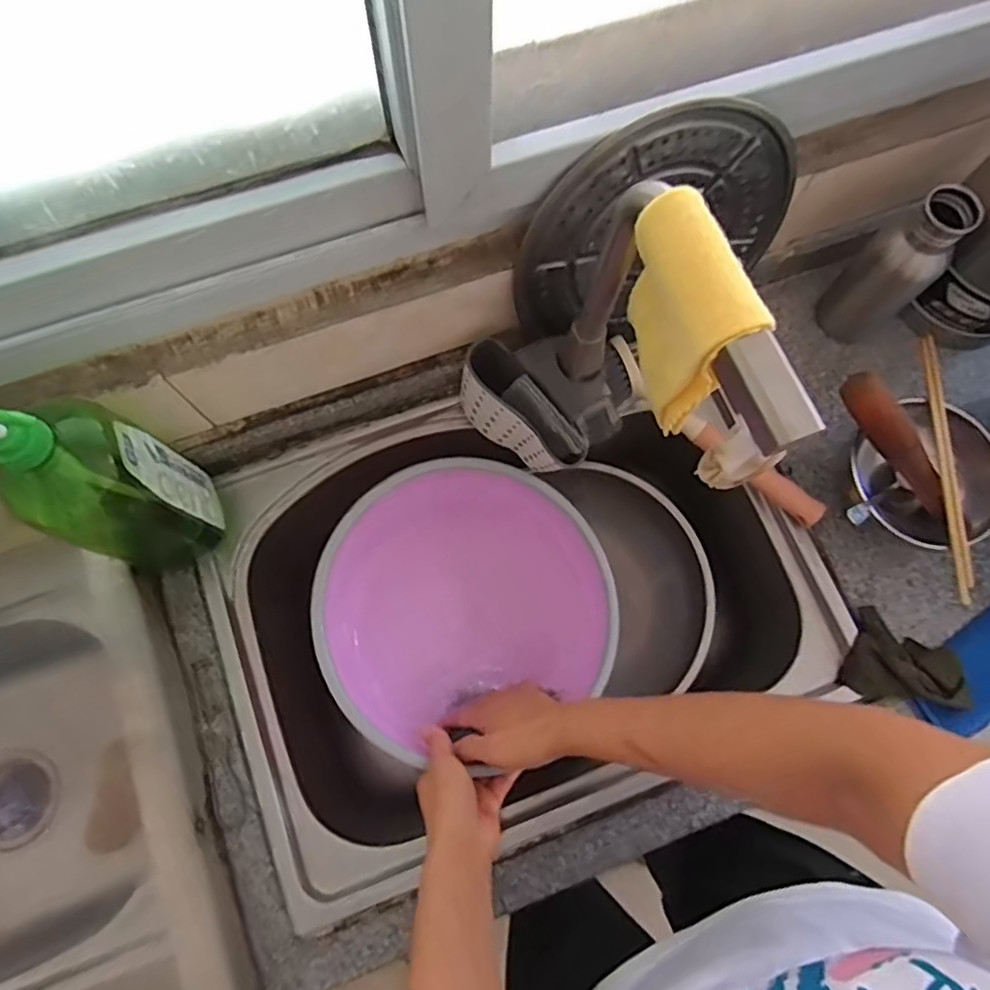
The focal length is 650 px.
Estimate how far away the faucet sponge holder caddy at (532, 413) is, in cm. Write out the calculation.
Edges: (473, 345), (574, 464)
Real size ≈ 15.5 cm
Size in the image = √((574 - 473)² + (464 - 345)²) = 156 px
Distance = focal length · real size / size in the image = 650 · 15.5 / 156 = 64.6 cm
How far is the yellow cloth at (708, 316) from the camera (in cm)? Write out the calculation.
Edges: (688, 186), (666, 433)
Real size ≈ 15.4 cm
Size in the image = √((688 - 666)² + (433 - 186)²) = 248 px
Distance = focal length · real size / size in the image = 650 · 15.4 / 248 = 40.4 cm
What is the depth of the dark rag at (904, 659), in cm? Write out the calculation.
Edges: (853, 643), (968, 707)
Real size ≈ 12.6 cm
Size in the image = √((968 - 853)² + (707 - 643)²) = 132 px
Distance = focal length · real size / size in the image = 650 · 12.6 / 132 = 62.0 cm
